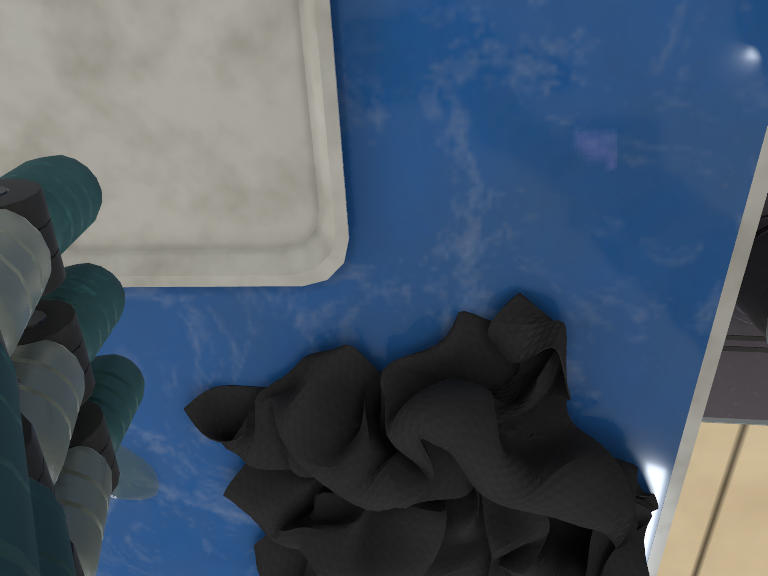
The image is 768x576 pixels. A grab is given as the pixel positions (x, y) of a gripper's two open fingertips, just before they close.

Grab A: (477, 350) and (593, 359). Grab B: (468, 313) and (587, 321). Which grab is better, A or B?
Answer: B

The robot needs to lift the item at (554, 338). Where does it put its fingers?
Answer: [[477, 305], [580, 343]]

